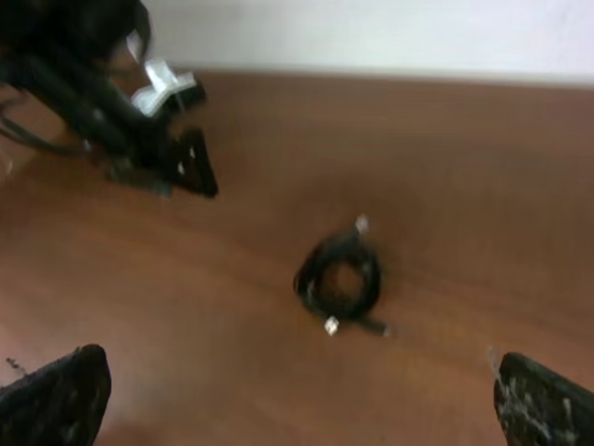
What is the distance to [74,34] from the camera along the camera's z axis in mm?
338

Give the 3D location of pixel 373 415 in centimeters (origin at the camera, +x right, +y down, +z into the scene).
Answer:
(7.1, 17.9, 37.1)

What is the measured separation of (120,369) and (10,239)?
0.42 m

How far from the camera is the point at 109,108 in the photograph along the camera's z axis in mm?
367

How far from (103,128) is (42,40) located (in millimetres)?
80

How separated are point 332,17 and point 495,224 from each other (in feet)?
1.55

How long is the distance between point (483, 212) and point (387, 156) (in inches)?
6.39

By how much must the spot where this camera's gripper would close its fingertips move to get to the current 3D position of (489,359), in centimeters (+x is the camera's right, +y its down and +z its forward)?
(17.8, 9.3, 27.5)

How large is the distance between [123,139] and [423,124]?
1.380 feet

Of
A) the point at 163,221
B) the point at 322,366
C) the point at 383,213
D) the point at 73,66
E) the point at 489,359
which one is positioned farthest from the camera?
the point at 163,221

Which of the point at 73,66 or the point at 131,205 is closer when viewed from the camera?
the point at 73,66

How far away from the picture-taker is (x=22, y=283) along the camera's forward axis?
2.117ft

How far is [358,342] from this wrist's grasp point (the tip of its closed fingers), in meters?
0.34

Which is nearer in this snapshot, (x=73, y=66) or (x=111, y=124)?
(x=73, y=66)

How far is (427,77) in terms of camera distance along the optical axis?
2.190ft

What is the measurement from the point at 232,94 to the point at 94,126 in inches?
19.49

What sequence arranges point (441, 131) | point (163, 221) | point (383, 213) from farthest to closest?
point (163, 221), point (441, 131), point (383, 213)

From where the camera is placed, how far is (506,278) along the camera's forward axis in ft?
1.35

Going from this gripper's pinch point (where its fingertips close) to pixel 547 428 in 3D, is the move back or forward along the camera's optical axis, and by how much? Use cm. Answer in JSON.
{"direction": "back", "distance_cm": 2.0}

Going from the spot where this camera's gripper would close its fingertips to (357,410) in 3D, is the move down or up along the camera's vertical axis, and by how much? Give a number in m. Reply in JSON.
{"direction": "down", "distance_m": 0.143}

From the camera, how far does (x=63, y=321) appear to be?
56.5 centimetres

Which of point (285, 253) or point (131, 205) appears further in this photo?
point (131, 205)

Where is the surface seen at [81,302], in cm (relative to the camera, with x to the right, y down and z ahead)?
(-30.8, 11.4, 57.8)

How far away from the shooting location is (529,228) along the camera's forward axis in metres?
0.44

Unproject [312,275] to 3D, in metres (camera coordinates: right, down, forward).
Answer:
(0.019, 0.062, 0.474)

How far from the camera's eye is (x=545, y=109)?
0.54 metres

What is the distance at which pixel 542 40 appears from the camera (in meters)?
0.56
